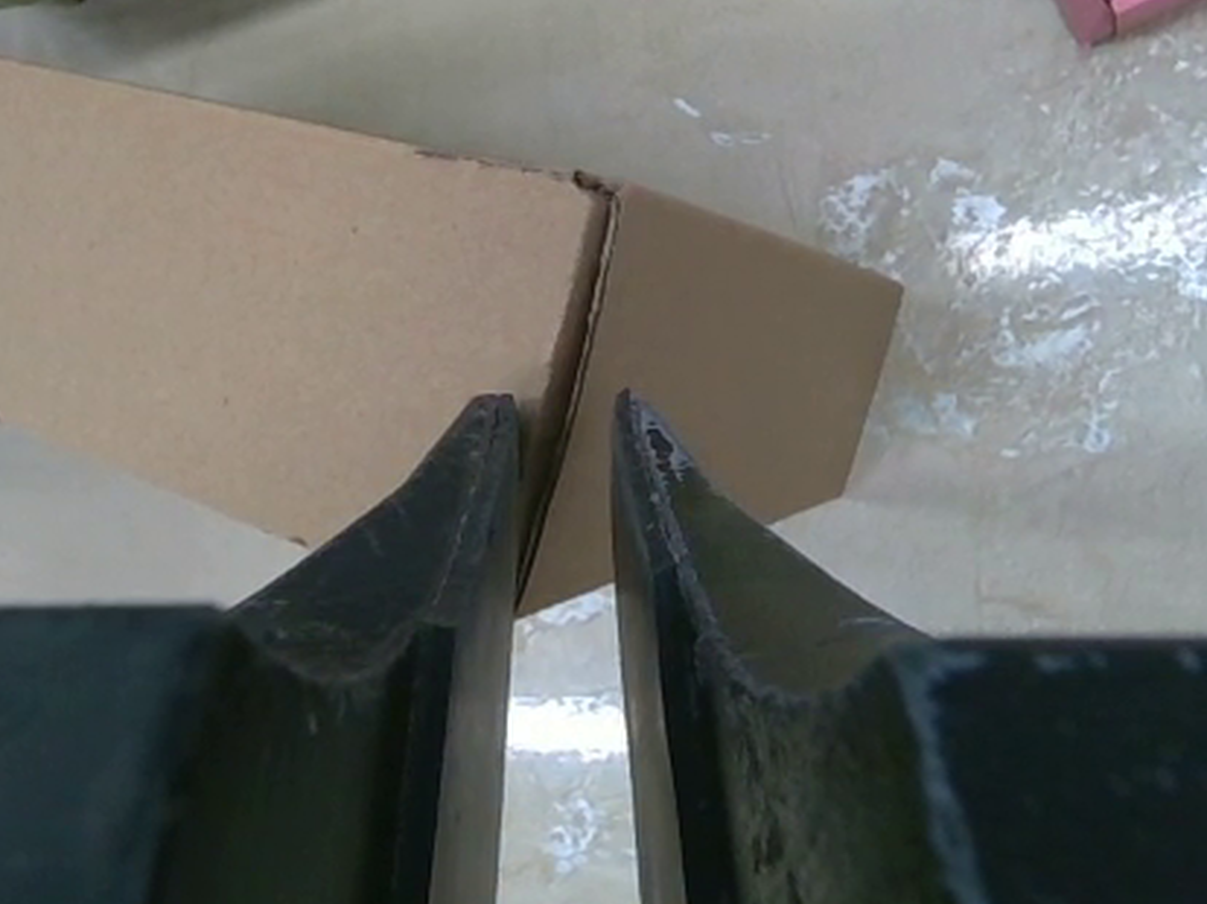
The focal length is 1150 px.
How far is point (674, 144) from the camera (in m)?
0.339
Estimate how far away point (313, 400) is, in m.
0.162
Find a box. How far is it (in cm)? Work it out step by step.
Pixel: (240, 307)
Endpoints: (191, 497), (268, 117)
Span in pixels = √((268 − 191)² + (497 − 117)²) = 388 px
Actual span ≈ 5.8 cm
Depth = focal length × actual span / span in pixels = 1150 × 5.8 / 388 = 17.2 cm
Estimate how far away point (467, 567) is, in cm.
8.9
